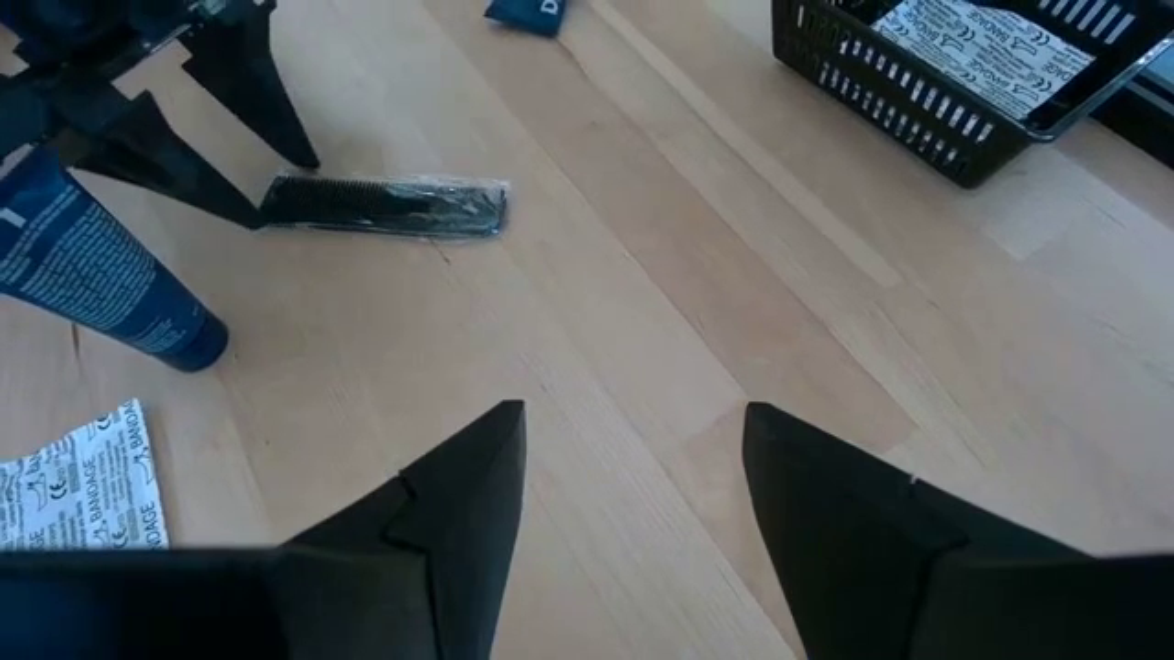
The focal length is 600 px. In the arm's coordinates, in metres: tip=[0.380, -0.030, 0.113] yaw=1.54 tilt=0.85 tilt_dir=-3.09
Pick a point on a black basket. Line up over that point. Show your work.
Black basket: pixel (963, 136)
Where the gripper would land: (642, 537)
Gap right in the picture ≈ 0.147 m
Gap up in the picture ≈ 0.163 m
Picture right, in the arm's axes = (cos(yaw), sin(yaw)) = (cos(1.54), sin(1.54)) = (0.031, 1.000)
Picture up, in the arm's axes = (-sin(yaw), cos(yaw)) = (-1.000, 0.031)
Move = gap right × picture right + gap up × picture up = 0.147 × (0.031, 1.000) + 0.163 × (-1.000, 0.031) = (-0.158, 0.152) m
Goal = tip + move = (0.380, -0.030) + (-0.158, 0.152) = (0.222, 0.122) m
Length of the move = √((-0.158)² + 0.152²) = 0.219 m
Lined up before the move (within 0.02 m)? 0.219 ≥ 0.02, so no
